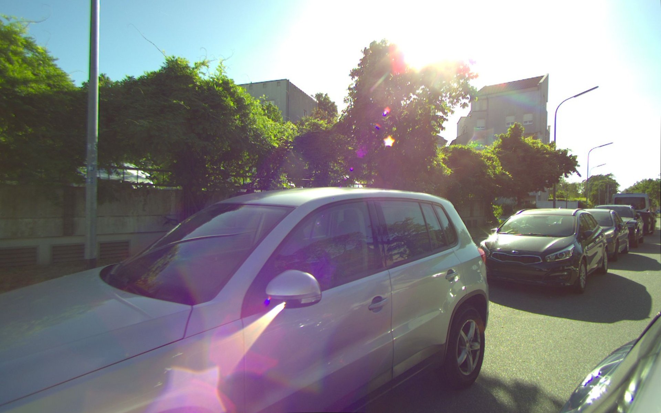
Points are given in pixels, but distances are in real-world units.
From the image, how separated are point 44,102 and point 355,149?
374 inches

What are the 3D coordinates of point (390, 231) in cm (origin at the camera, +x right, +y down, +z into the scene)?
(63, 27, 331)

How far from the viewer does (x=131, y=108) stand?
7128mm

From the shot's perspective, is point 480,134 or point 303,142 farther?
point 480,134

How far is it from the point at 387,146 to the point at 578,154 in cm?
1501

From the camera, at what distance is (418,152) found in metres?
12.0

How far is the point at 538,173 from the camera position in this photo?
20466 mm

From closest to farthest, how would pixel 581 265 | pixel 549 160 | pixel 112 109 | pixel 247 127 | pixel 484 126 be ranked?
pixel 581 265, pixel 112 109, pixel 247 127, pixel 549 160, pixel 484 126

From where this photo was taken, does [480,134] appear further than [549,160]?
Yes

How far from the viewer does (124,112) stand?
7165 millimetres

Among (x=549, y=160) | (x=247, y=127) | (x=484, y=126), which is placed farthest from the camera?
(x=484, y=126)

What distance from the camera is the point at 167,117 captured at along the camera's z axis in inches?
282

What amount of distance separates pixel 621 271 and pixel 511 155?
14.9 m

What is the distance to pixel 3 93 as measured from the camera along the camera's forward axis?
5500mm

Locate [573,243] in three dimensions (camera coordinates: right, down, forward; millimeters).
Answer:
(4347, 691, 6000)

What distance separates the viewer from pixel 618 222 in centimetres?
1015

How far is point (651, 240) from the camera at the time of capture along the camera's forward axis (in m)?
15.3

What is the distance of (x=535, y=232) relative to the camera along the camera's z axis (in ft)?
22.1

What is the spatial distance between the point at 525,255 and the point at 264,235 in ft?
17.1

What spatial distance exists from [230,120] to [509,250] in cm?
638

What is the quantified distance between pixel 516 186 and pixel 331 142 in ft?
48.5

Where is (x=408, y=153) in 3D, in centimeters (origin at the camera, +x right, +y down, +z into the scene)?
(291, -168, 1210)

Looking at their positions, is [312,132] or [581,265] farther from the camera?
[312,132]
